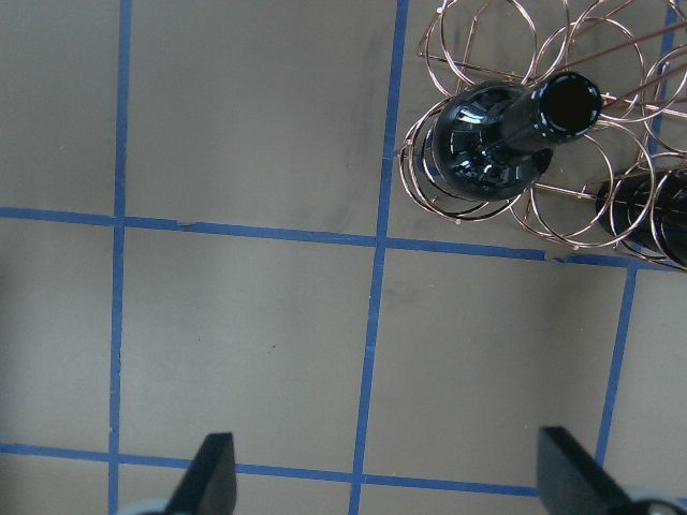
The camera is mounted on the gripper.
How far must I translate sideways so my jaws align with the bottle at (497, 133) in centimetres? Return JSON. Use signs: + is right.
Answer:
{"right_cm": 6.6}
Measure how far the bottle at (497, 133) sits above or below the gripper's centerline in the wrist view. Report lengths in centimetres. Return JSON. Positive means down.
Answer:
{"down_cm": -11.4}
